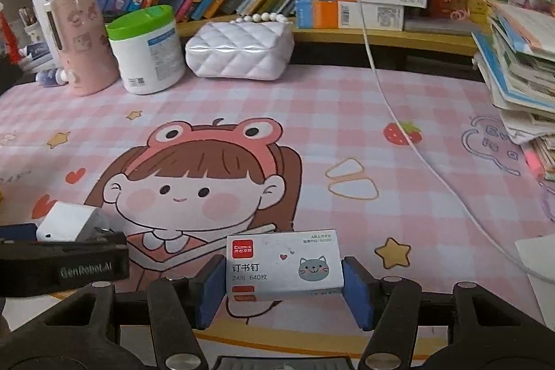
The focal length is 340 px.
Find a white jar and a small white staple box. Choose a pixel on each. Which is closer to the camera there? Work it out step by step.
White jar: pixel (143, 37), depth ≈ 36.1 cm
Small white staple box: pixel (267, 267), depth ≈ 14.0 cm
Depths: 14.0 < 36.1
Closer to the camera: small white staple box
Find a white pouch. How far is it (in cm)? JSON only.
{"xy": [224, 49], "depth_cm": 37.2}
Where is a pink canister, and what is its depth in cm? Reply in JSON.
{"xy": [73, 12], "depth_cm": 36.1}
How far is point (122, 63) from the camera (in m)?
0.382
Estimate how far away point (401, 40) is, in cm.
40.4
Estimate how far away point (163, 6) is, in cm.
39.6
